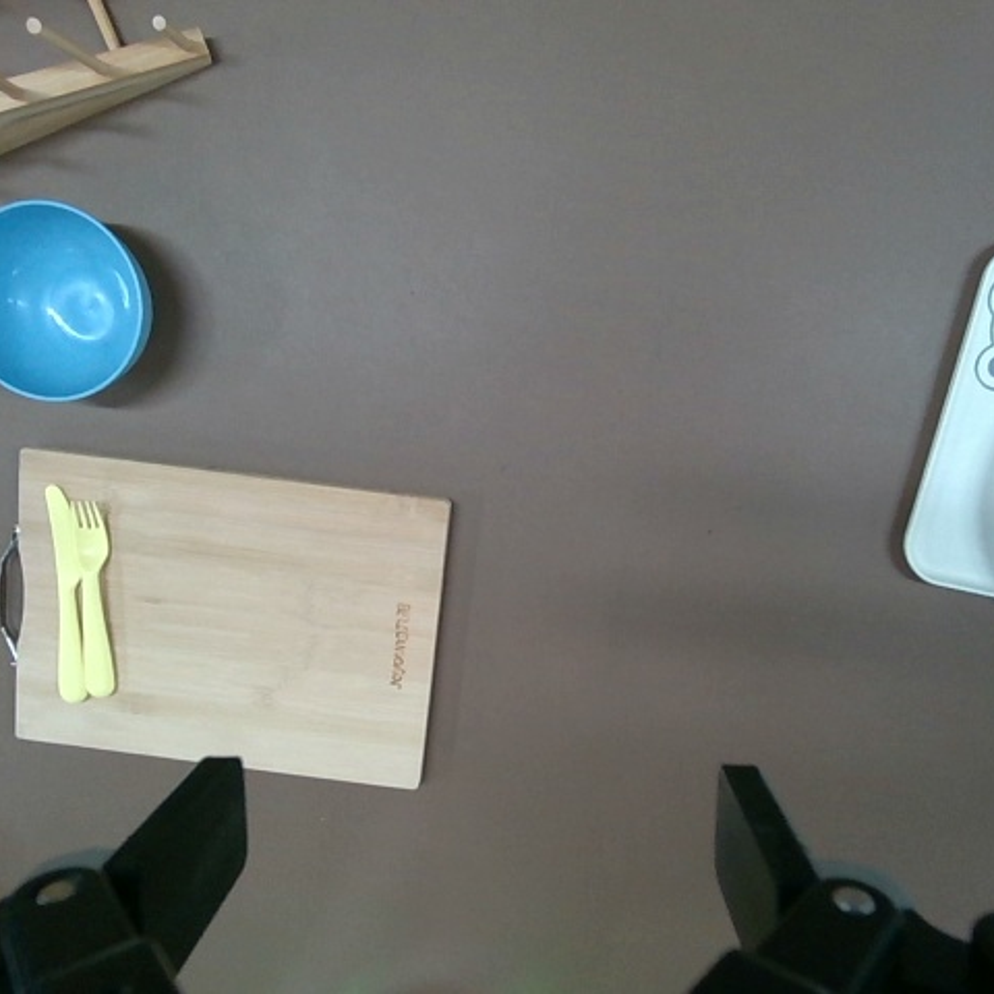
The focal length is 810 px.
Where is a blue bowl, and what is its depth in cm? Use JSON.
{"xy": [50, 290], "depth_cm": 58.1}
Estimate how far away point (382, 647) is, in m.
0.63
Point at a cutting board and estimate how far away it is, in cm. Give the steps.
Position in the image: (270, 601)
Edge pixels: (24, 594), (435, 645)
Span in pixels = sqrt((435 - 24)**2 + (645 - 594)**2) = 414 px
True span ~ 32.6 cm
Distance from the camera = focal length * true span / span in pixels = 810 * 32.6 / 414 = 63.8 cm
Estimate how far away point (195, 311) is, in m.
0.60
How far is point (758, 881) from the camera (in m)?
0.12
